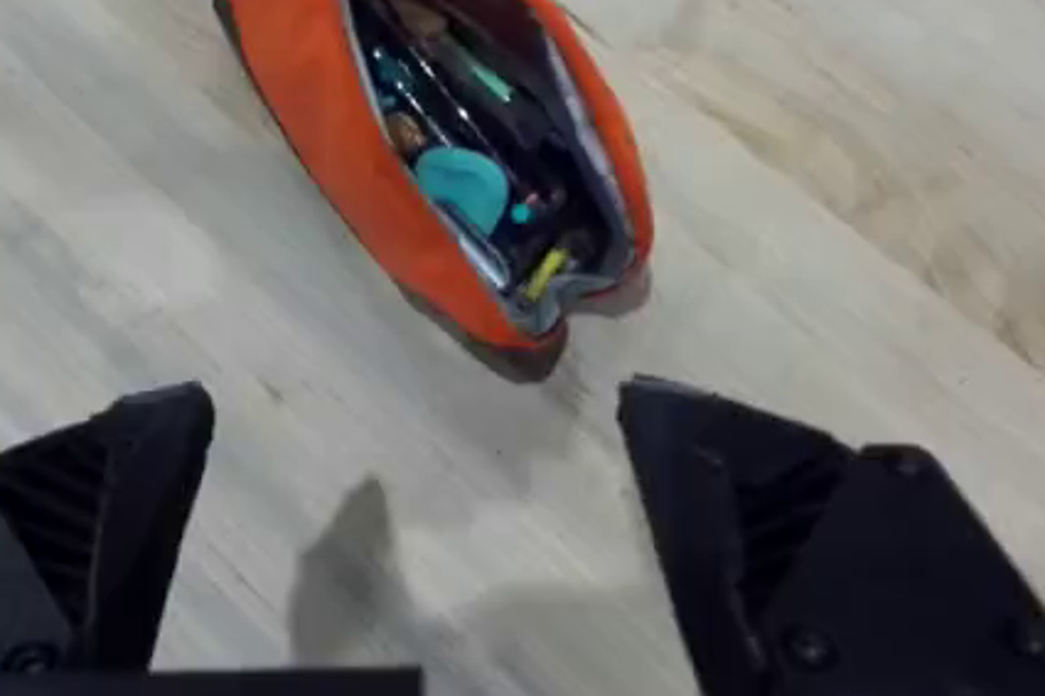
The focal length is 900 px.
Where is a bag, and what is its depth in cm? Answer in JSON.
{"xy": [424, 70], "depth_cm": 36.2}
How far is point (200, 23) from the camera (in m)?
0.416
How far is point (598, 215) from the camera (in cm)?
33.9
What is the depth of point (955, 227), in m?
0.364
